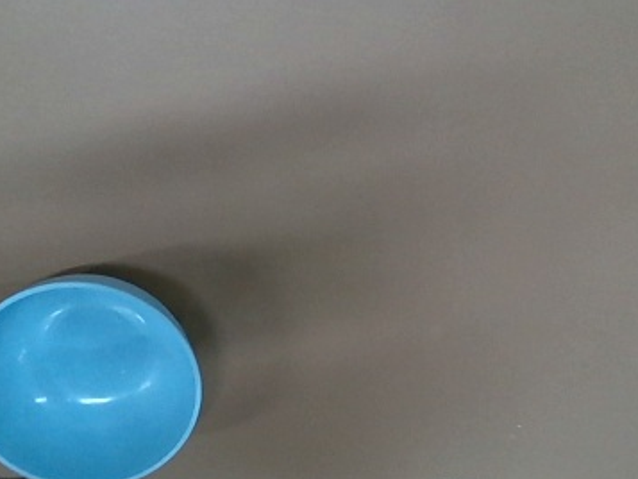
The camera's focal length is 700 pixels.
The distance between the camera and point [145, 90] comes out to 389 mm.
The distance between the camera and point [254, 283] comes out to 439 mm.
The distance between the camera and point [261, 40] comes out to 388 mm.
The distance between the camera and point [27, 136] comes out to 388 mm.
The distance between the camera and point [92, 202] comes out to 407 mm.
The distance between the camera and point [377, 197] comes out to 430 mm.
In camera coordinates, point [293, 174] has a depth of 417 mm.
The distance from point [145, 90] to point [293, 174] is 99 mm.
